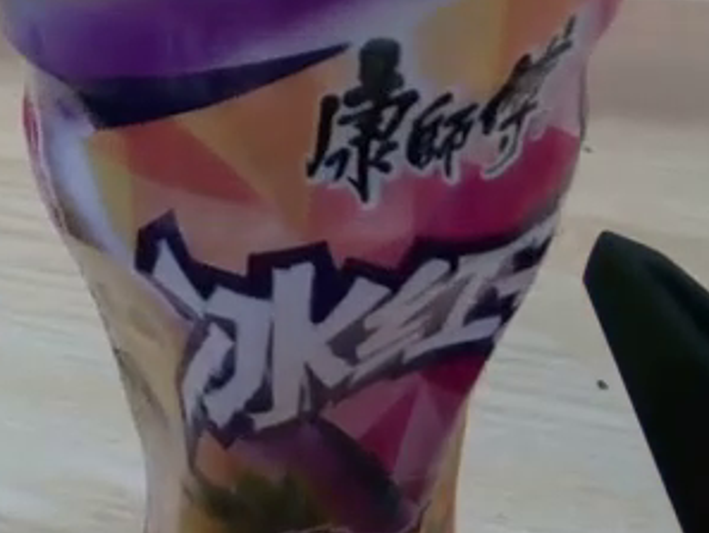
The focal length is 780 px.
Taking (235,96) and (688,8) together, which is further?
(688,8)

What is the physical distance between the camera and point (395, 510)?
104mm

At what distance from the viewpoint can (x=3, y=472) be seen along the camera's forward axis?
0.20 metres

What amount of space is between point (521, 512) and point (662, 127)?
0.662 feet

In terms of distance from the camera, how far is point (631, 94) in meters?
0.37

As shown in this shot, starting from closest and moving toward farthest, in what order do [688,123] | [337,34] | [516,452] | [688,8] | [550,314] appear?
1. [337,34]
2. [516,452]
3. [550,314]
4. [688,123]
5. [688,8]

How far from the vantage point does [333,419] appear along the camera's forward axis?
0.09m

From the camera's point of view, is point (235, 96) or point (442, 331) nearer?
point (235, 96)

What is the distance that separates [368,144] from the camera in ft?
0.21

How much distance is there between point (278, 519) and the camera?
0.332 ft

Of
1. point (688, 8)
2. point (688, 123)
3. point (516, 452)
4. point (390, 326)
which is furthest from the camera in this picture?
point (688, 8)

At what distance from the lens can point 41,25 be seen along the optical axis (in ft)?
0.20

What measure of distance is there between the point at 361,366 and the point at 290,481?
0.073 ft

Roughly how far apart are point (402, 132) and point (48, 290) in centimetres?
22.4

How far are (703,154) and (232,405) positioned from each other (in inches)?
11.60

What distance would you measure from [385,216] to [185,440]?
4.3 centimetres

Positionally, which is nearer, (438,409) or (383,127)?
(383,127)

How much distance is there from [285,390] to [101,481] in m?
0.14

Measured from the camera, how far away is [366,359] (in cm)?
8.2

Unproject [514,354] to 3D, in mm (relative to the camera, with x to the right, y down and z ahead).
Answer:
(47, 27, 247)

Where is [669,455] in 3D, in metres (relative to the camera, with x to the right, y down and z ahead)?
(0.041, 0.025, 0.109)

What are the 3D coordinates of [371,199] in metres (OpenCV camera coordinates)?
(0.001, -0.006, 0.069)

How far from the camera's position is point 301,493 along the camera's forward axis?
0.10 metres
